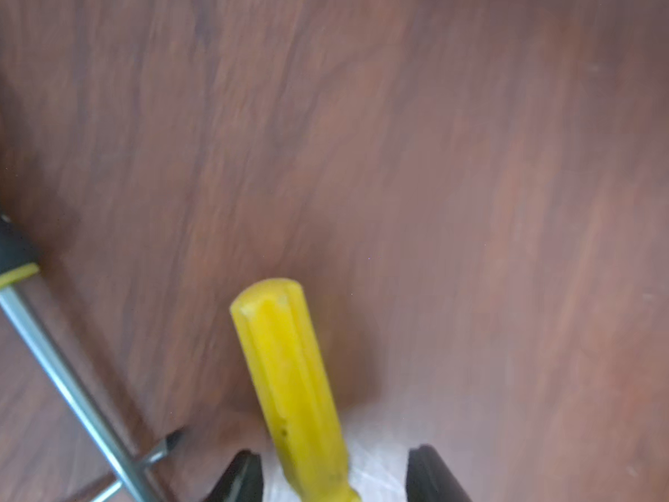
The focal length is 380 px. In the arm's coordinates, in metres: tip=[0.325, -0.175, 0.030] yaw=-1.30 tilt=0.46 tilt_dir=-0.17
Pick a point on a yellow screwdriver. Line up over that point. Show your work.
Yellow screwdriver: at (298, 401)
Where the gripper would land: (337, 454)
Error right in the image ≈ -0.010 m
Error up in the image ≈ 0.015 m
Image right, in the arm's axes = (cos(yaw), sin(yaw)) = (cos(-1.30), sin(-1.30)) = (0.267, -0.964)
Image up, in the arm's axes = (-sin(yaw), cos(yaw)) = (0.964, 0.267)
Move = error right × image right + error up × image up = -0.010 × (0.267, -0.964) + 0.015 × (0.964, 0.267) = (0.012, 0.014) m
Goal = tip + move = (0.325, -0.175) + (0.012, 0.014) = (0.337, -0.161) m
Length of the move = √(0.012² + 0.014²) = 0.018 m
Lined up before moving (within 0.02 m)? 0.018 < 0.02, so yes
